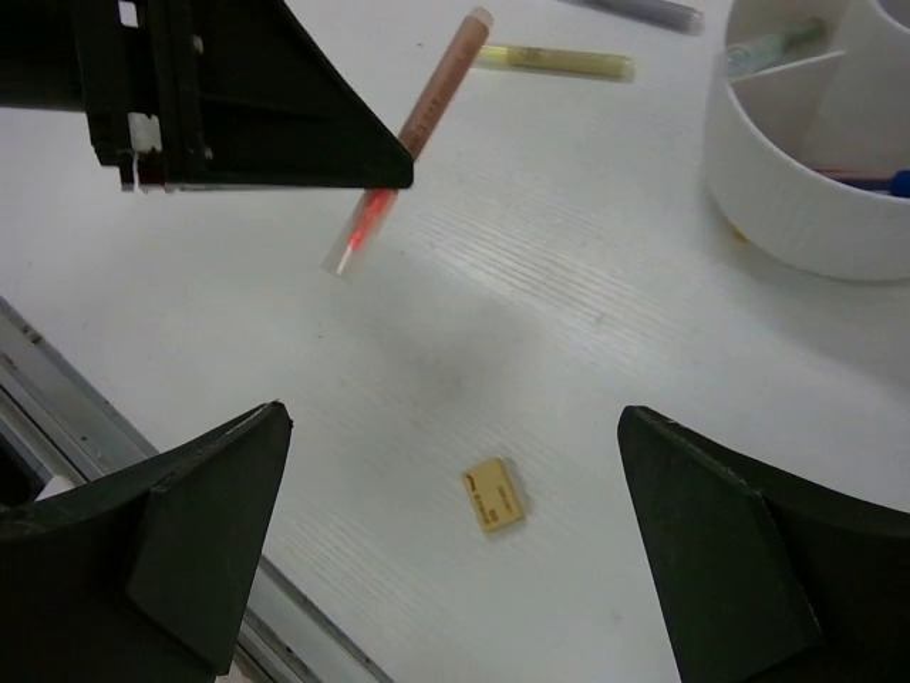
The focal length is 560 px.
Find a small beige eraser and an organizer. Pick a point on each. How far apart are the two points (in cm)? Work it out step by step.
Small beige eraser: pixel (492, 495), depth ≈ 28.3 cm
Organizer: pixel (811, 214), depth ≈ 22.2 cm
Offset across the image ≈ 17.8 cm
Depth offset = 28.3 − 22.2 = 6.1 cm
Straight-line distance = √(offset across the image² + depth offset²) = √(17.8² + 6.1²) = 18.8 cm
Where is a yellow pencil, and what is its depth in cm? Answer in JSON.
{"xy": [553, 60], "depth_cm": 36.2}
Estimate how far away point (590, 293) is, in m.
0.311
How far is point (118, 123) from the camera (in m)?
0.140
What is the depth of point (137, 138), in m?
0.143
